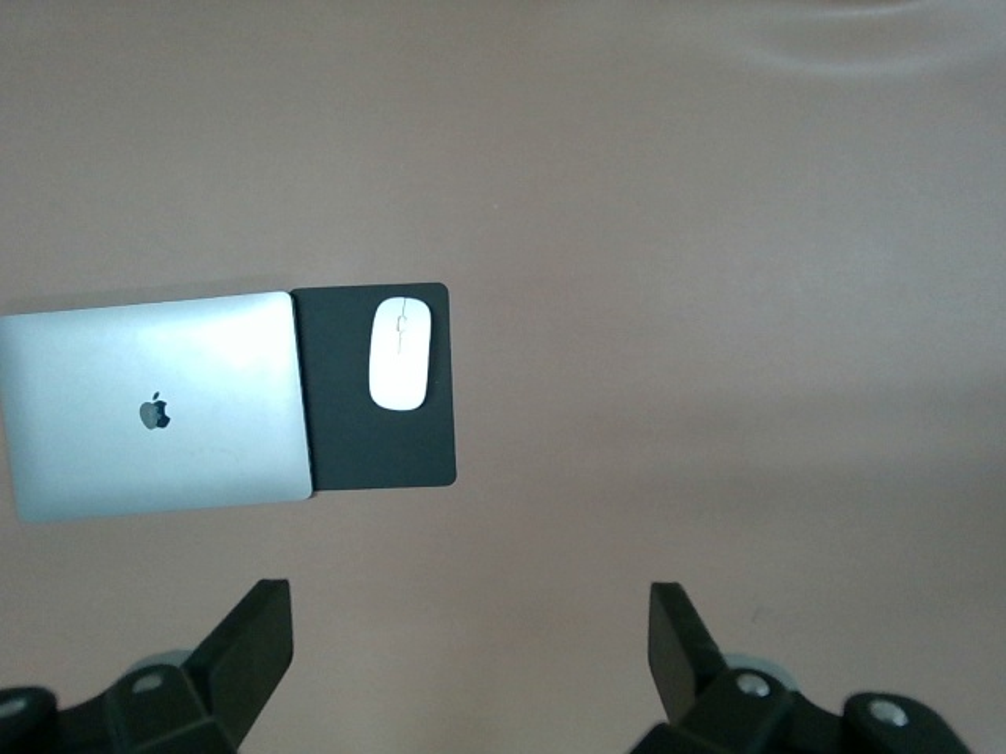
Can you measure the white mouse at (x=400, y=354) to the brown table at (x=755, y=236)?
roughly 382 mm
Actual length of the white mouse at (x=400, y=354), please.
roughly 114 mm
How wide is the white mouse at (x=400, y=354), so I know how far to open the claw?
roughly 60 mm
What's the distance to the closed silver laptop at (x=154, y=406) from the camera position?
roughly 612 mm
